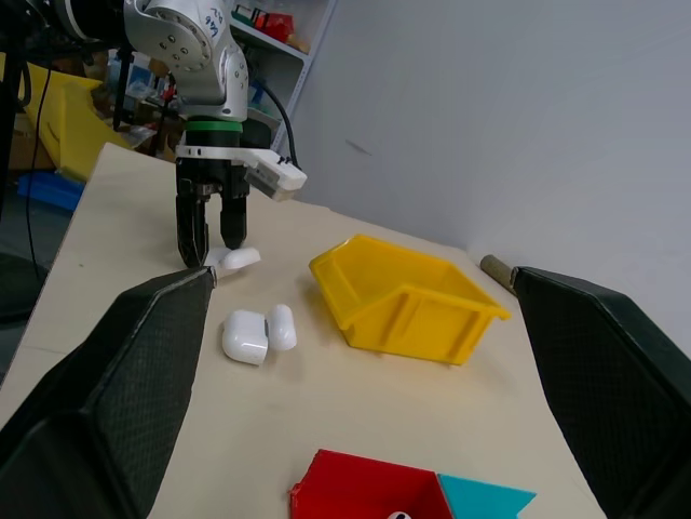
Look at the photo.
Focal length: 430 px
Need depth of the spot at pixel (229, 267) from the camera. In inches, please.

15.4 inches.

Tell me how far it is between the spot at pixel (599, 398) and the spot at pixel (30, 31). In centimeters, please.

43.6 centimeters.

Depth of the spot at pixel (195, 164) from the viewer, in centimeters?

36.8 centimeters.

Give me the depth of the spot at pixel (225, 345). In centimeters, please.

31.1 centimeters.

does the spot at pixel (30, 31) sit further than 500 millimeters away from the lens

No.

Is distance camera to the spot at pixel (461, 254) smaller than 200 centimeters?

Yes.

